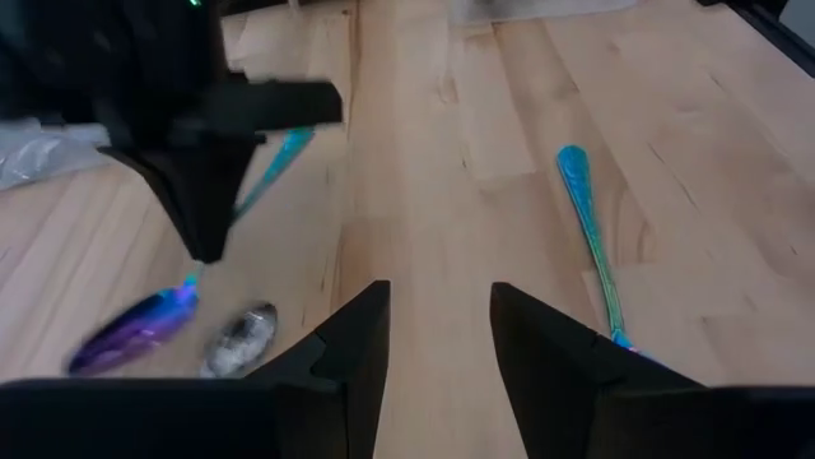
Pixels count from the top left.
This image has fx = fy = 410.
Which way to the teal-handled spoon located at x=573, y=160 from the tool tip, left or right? right
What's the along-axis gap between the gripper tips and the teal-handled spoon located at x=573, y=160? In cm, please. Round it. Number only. 18
